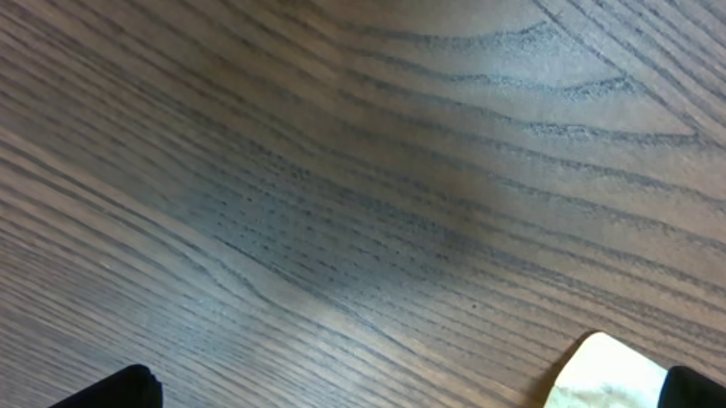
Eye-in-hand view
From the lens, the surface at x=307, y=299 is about 7.3 inches away.
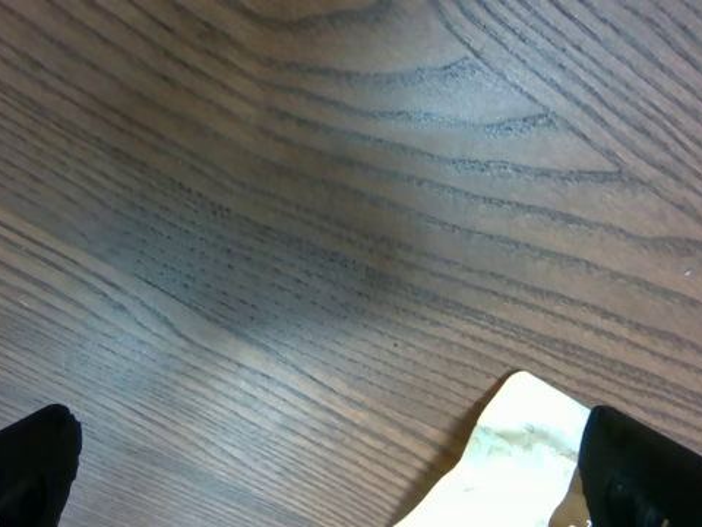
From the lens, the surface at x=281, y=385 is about 7.5 inches away.
